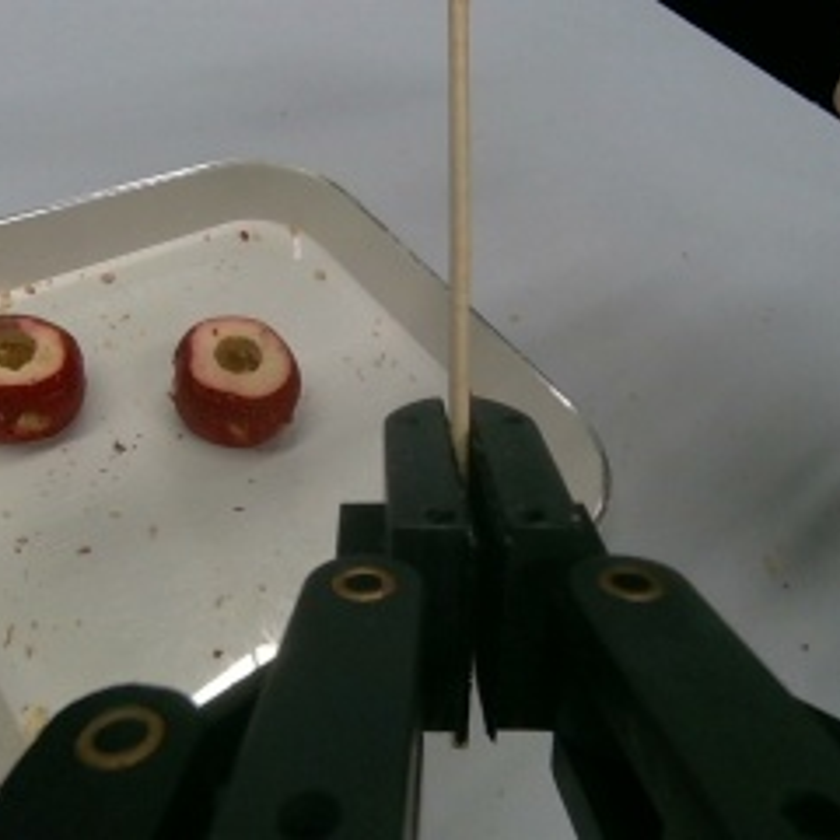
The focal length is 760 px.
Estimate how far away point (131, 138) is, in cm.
25.4
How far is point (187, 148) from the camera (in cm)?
25.7
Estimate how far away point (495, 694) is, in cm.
7.6
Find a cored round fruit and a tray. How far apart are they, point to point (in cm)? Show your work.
Cored round fruit: pixel (12, 365), depth ≈ 16.3 cm
Tray: pixel (89, 558), depth ≈ 15.8 cm
Difference across the image ≈ 4.5 cm
Depth difference = 16.3 - 15.8 = 0.5 cm
Distance = sqrt(difference across the image^2 + depth difference^2) = sqrt(4.5^2 + 0.5^2) = 4.5 cm
